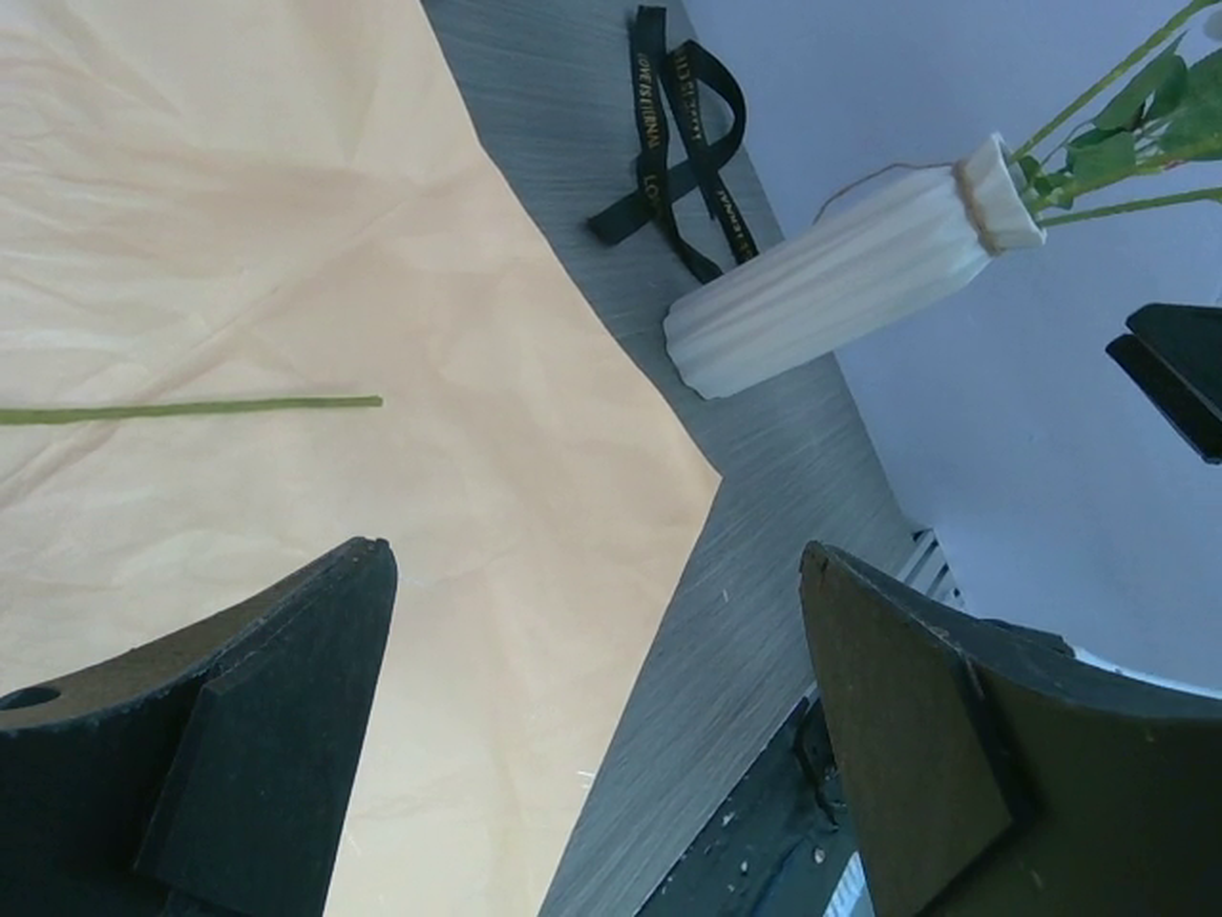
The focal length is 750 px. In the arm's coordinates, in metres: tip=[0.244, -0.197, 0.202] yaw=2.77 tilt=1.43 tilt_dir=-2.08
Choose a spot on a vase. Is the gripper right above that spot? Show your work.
Vase: pixel (875, 262)
Spot straight below the gripper: (232, 691)
Gap right in the image ~ 0.253 m
Gap up in the image ~ 0.261 m
Image right, in the arm's axes = (cos(yaw), sin(yaw)) = (cos(2.77), sin(2.77)) = (-0.932, 0.363)
Image up, in the arm's axes = (-sin(yaw), cos(yaw)) = (-0.363, -0.932)
Move = gap right * image right + gap up * image up = 0.253 * (-0.932, 0.363) + 0.261 * (-0.363, -0.932) = (-0.331, -0.151) m
New position = tip + move = (0.244, -0.197) + (-0.331, -0.151) = (-0.087, -0.348) m
Length of the move = sqrt((-0.331)**2 + (-0.151)**2) = 0.364 m
Lined up (within 0.02 m)? 0.364 >= 0.02, so no
